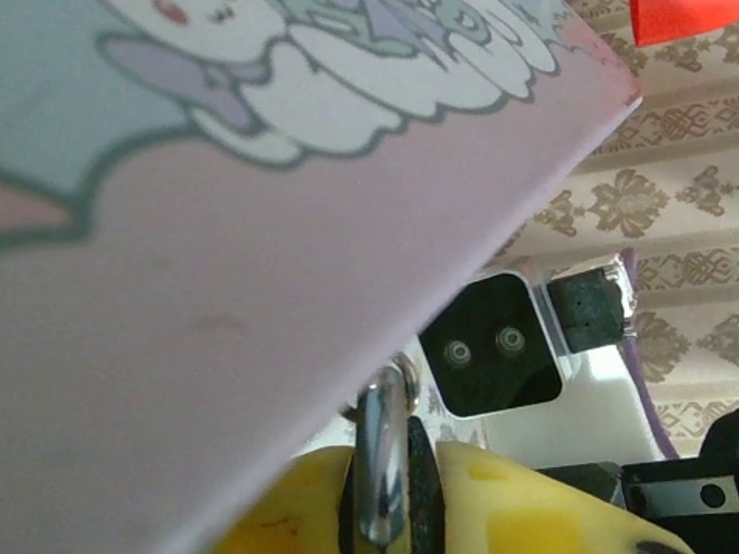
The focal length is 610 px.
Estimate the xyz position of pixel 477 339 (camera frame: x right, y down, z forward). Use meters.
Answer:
(0.033, 0.019, 0.184)

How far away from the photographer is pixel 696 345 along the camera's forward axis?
558mm

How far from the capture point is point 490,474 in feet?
0.27

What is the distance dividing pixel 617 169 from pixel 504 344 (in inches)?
18.67

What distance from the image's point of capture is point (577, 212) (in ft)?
1.98

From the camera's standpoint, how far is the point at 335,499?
0.252ft

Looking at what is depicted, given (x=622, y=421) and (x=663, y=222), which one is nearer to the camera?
(x=622, y=421)

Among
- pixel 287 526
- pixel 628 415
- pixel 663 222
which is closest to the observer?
pixel 287 526

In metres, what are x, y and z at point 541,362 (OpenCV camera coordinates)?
(0.050, 0.025, 0.176)

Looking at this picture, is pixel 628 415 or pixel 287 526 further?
pixel 628 415

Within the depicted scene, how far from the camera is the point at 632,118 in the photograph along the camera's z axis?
1.916ft

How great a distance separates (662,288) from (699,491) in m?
0.46

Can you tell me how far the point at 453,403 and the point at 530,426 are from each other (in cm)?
2.5

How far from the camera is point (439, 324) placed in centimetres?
18.9

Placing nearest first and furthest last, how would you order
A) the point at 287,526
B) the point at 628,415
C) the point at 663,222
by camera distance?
the point at 287,526 → the point at 628,415 → the point at 663,222

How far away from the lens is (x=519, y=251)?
627 millimetres

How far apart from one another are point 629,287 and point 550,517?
0.421 feet

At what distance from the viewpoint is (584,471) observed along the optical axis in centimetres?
15.4

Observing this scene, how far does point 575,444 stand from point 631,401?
0.83 inches

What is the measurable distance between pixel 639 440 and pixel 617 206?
1.510 ft

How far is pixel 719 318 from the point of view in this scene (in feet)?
1.81

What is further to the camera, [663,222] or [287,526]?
[663,222]

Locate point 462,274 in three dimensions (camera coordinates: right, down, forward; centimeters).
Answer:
(1.1, 0.0, 7.1)
